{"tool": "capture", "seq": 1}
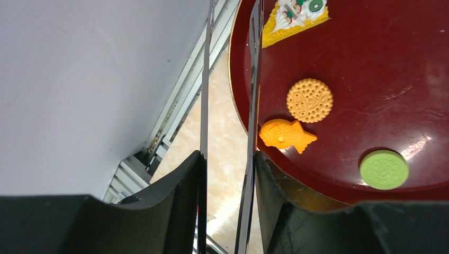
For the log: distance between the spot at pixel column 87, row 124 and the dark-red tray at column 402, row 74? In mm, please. roughly 342 millimeters
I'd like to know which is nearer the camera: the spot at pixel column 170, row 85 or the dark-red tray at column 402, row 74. the dark-red tray at column 402, row 74
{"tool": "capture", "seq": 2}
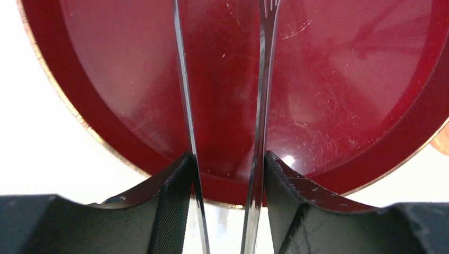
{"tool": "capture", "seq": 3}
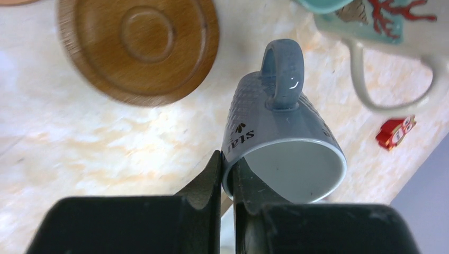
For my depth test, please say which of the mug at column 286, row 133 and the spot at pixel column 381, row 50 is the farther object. the spot at pixel column 381, row 50
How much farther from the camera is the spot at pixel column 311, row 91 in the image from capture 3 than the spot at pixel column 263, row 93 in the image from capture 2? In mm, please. 111 millimeters
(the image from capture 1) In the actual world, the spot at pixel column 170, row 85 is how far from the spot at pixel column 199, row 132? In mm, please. roughly 100 millimeters
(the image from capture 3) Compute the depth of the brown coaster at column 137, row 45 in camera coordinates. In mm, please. roughly 168 millimeters
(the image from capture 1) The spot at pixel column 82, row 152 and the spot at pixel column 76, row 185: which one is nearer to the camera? the spot at pixel column 82, row 152
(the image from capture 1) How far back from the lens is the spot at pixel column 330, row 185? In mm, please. roughly 268 millimeters
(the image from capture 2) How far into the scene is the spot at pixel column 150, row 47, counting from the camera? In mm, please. roughly 154 millimeters
